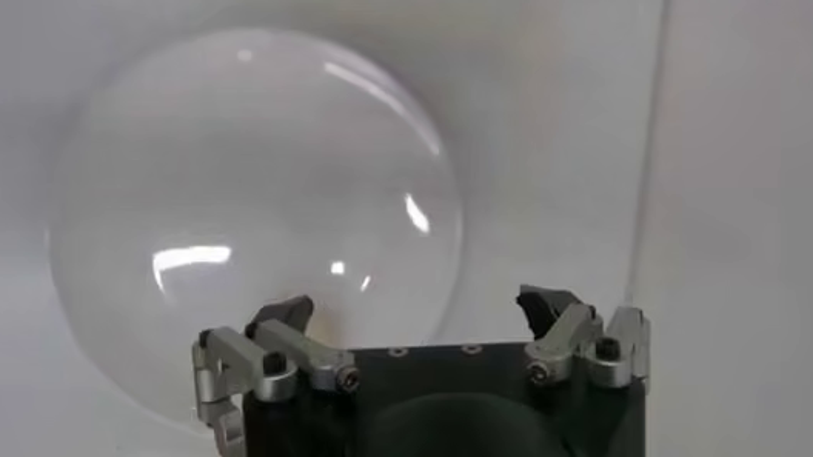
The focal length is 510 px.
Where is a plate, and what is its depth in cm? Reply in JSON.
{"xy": [256, 217], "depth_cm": 39.5}
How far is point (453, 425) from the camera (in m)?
0.13
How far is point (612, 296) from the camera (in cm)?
48.9
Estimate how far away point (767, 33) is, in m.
0.50
